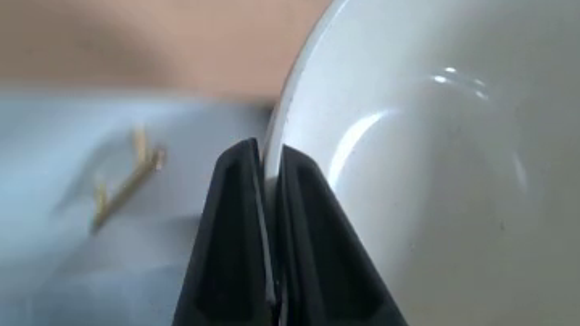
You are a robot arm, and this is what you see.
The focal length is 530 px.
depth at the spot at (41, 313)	86 cm.
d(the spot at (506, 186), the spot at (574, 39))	5 cm.
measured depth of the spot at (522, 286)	17 cm.
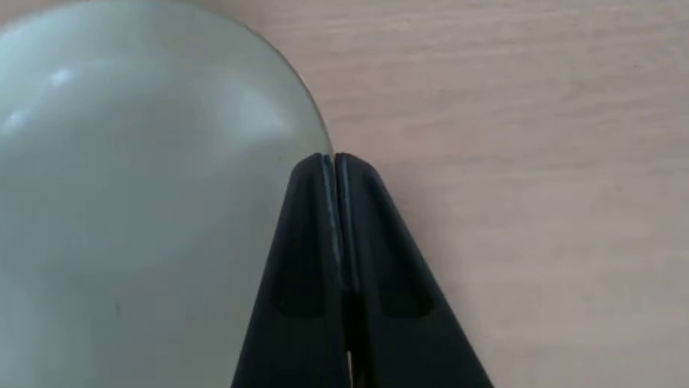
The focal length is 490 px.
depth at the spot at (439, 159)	17 cm.
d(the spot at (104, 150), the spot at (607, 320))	17 cm.
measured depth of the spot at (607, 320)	15 cm.
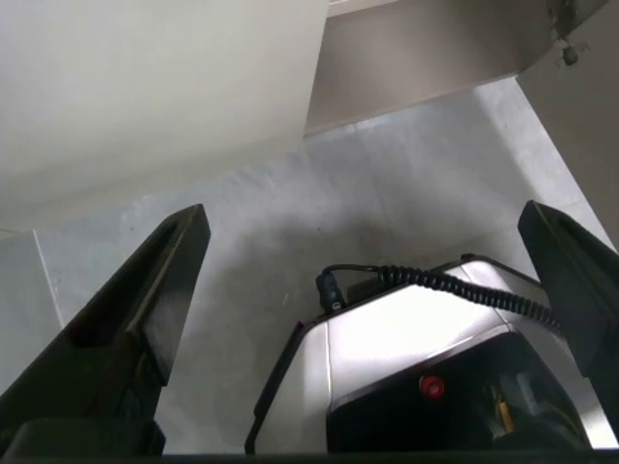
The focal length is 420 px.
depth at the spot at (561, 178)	77 cm.
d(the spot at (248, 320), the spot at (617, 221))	60 cm.
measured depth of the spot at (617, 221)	61 cm.
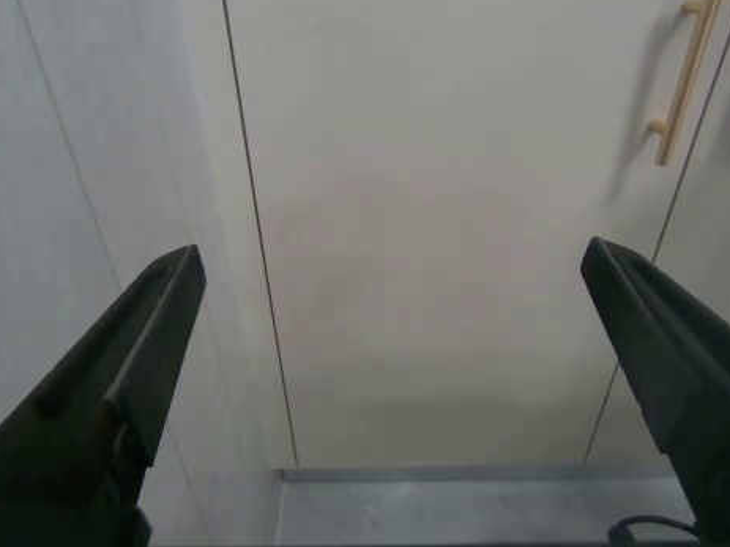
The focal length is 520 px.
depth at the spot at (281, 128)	43 cm.
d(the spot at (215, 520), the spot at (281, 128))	35 cm.
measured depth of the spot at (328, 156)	45 cm.
